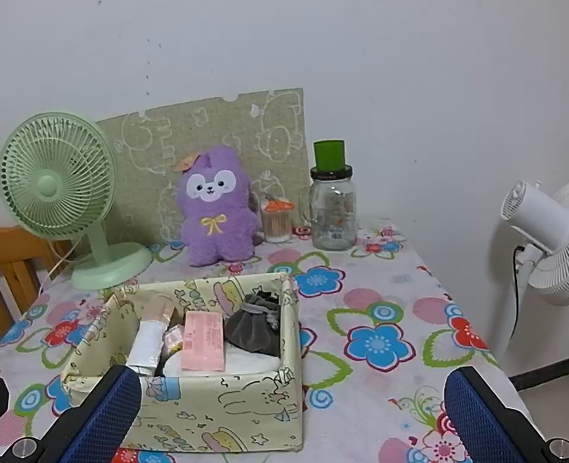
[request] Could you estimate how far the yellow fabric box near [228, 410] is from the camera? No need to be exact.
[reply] 25 centimetres
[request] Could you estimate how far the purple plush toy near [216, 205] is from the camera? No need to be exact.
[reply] 63 centimetres
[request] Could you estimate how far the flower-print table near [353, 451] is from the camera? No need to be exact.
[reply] 27 centimetres
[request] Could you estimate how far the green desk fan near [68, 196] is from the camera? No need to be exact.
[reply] 50 centimetres
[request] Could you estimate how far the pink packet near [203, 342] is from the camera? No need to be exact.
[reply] 32 centimetres
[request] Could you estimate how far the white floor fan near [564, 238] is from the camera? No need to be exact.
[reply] 58 centimetres
